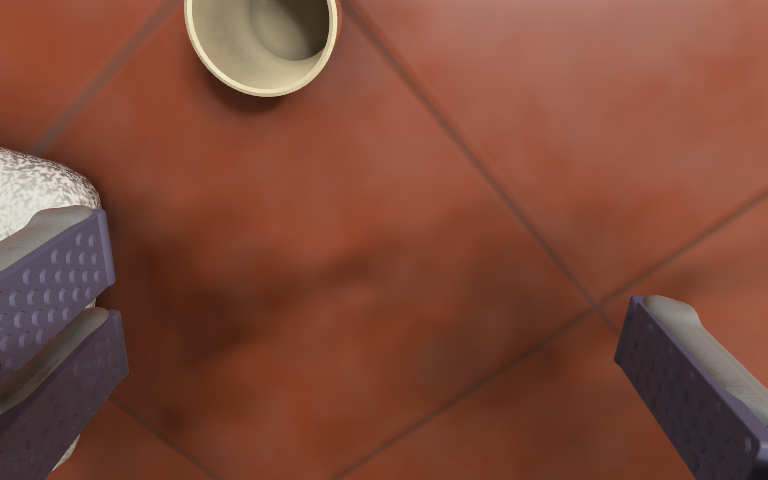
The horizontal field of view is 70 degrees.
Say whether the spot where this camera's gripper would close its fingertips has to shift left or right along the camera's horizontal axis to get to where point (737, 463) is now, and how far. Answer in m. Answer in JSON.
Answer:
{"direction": "right", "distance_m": 0.061}

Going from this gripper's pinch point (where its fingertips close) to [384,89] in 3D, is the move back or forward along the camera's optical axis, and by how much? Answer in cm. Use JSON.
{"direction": "forward", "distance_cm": 17.1}

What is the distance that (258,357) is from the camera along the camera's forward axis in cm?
37.4

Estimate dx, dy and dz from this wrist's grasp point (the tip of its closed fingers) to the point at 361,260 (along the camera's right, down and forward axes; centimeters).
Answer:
(-1.1, -0.4, 21.2)

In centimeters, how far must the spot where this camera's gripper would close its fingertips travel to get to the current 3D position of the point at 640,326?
6.1

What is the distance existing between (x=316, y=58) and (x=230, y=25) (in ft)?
0.14

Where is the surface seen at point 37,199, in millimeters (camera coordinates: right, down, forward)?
(-176, -21, 278)

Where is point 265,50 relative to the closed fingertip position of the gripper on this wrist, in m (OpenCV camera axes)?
(-0.059, -0.116, 0.153)

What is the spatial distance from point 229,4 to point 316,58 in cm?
4.6

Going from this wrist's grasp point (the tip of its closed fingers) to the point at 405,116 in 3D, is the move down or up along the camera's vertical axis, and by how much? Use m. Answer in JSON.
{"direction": "up", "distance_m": 0.086}

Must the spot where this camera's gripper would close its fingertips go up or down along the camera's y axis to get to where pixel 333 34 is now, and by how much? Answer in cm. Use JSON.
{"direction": "up", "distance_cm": 9.8}

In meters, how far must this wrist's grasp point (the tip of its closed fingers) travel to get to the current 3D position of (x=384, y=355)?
0.25

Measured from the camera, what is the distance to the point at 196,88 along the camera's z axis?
304mm

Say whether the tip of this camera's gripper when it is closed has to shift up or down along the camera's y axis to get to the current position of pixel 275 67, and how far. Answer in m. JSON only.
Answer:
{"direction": "up", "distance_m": 0.101}

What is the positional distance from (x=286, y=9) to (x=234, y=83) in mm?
77

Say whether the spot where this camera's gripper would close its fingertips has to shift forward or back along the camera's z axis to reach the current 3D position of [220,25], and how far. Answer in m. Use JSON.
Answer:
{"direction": "forward", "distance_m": 0.111}

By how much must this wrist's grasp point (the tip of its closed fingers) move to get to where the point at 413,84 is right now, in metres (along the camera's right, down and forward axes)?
(0.019, -0.103, 0.169)

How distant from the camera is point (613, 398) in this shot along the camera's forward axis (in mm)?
382

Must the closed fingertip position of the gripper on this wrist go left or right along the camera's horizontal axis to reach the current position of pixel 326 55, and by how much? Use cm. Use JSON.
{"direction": "left", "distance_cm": 2.0}

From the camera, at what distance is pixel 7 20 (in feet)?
0.96
